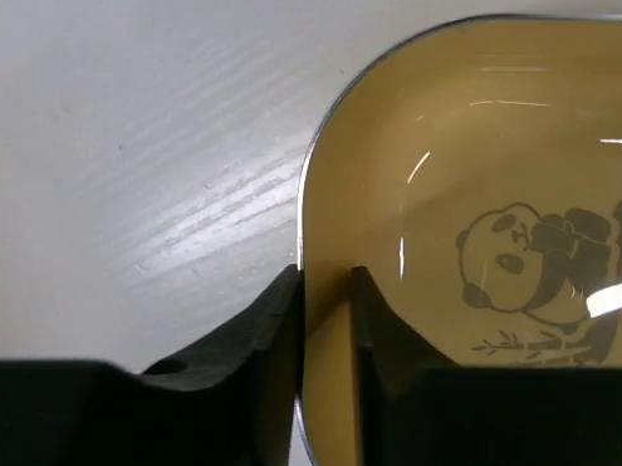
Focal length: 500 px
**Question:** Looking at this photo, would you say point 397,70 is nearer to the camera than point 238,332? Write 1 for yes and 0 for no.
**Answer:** 0

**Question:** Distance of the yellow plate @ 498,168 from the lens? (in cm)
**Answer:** 13.5

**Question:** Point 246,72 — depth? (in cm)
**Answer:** 15.3

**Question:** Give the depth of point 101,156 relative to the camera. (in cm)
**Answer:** 17.4

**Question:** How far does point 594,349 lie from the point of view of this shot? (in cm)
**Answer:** 13.7

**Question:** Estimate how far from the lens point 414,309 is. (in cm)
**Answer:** 15.0

